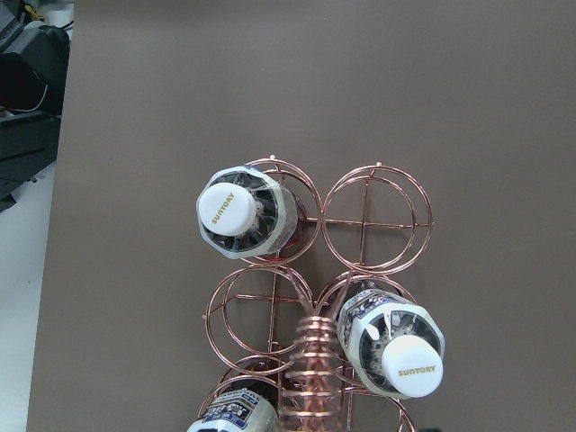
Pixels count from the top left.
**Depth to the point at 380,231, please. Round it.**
about 44 cm

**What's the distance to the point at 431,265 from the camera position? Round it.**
about 44 cm

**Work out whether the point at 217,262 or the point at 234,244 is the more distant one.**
the point at 217,262

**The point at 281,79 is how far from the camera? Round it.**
about 46 cm

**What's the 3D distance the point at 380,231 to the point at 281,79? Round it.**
about 20 cm

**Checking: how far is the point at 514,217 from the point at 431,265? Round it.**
about 10 cm

